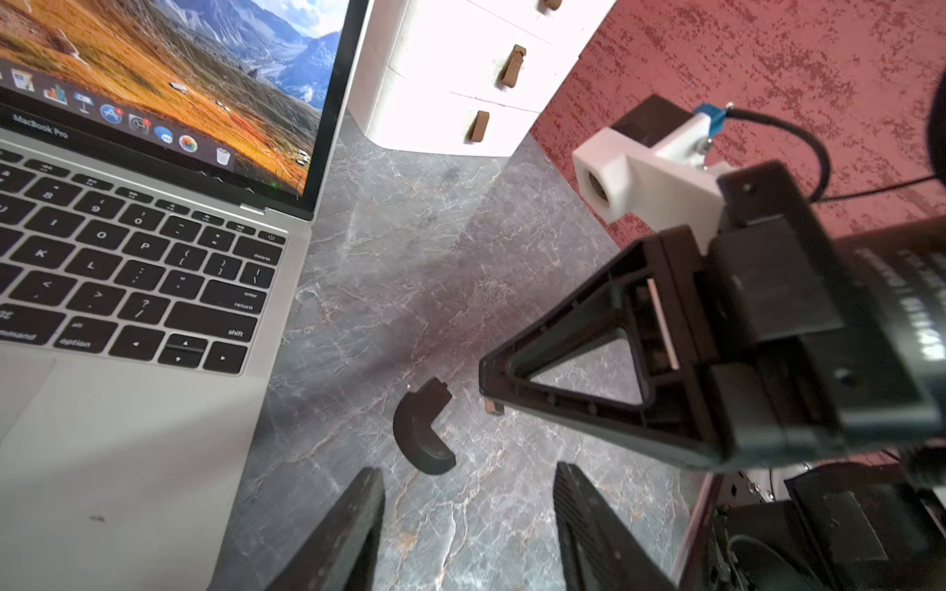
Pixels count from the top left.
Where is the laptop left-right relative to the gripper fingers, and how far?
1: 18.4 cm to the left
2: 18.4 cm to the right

1

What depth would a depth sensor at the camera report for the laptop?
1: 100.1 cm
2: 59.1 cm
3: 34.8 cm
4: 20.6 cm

4

